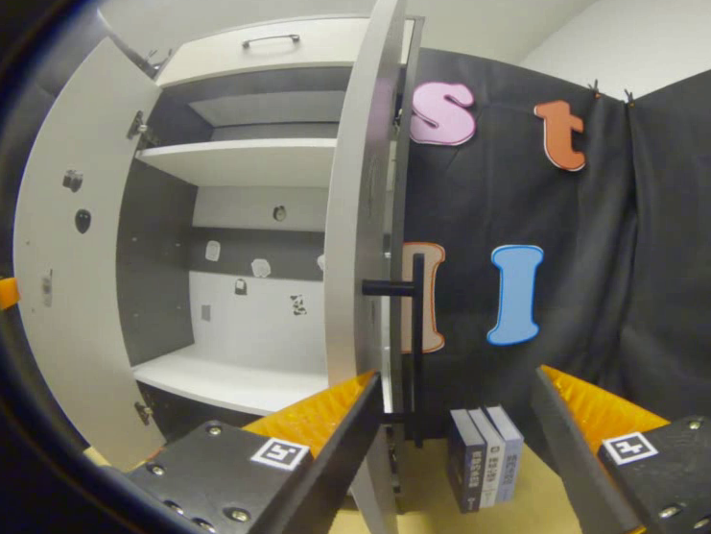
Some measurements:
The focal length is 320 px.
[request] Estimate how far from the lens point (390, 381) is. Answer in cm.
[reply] around 39.5 cm
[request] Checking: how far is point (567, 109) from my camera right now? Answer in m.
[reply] around 0.665 m
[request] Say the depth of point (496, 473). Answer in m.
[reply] around 0.384 m
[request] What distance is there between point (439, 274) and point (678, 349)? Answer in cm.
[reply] around 71.9 cm
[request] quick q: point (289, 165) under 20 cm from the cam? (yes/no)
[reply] no
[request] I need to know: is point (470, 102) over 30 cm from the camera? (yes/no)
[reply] yes
